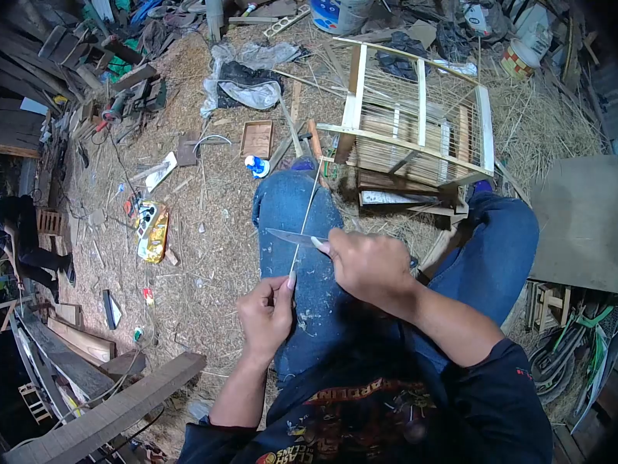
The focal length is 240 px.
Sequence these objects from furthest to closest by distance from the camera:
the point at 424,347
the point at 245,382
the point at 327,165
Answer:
the point at 327,165 → the point at 424,347 → the point at 245,382

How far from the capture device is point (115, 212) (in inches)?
40.20

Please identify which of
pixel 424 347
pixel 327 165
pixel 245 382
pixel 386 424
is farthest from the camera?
pixel 327 165

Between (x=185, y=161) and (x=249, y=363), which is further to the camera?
(x=185, y=161)

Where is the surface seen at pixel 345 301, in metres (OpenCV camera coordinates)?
(0.065, 0.122, 0.404)

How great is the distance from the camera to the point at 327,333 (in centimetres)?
37.7

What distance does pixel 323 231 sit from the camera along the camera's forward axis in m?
0.35

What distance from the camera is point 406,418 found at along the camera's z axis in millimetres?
211

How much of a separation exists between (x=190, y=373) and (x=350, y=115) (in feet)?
3.48

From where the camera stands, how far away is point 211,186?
89.8cm

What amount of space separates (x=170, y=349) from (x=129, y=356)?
289 mm

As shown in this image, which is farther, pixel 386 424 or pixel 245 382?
pixel 245 382

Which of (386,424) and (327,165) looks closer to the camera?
(386,424)

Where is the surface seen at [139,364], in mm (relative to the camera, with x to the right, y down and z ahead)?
(-912, 723, 898)

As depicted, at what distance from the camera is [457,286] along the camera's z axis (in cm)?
37.6

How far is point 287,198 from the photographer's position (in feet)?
1.12

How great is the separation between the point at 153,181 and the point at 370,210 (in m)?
0.98

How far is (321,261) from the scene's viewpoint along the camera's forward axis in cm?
35.3

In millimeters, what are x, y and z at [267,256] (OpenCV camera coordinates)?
(-66, 39, 368)

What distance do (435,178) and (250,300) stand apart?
53.1 cm

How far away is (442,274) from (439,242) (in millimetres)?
366

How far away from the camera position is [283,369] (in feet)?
1.41

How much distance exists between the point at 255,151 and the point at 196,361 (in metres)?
0.89
